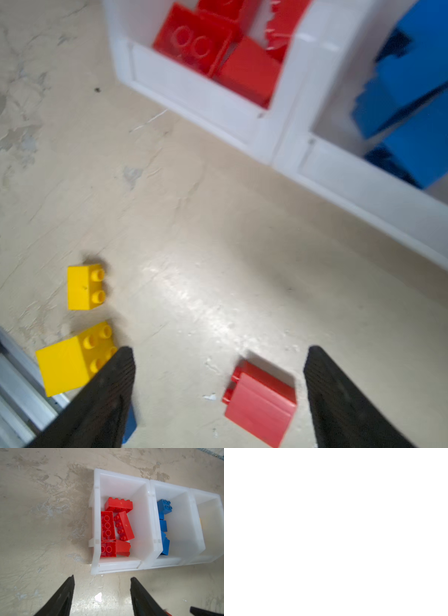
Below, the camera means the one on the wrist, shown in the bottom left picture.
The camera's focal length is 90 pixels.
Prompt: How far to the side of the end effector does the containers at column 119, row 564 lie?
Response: right 3.5 cm

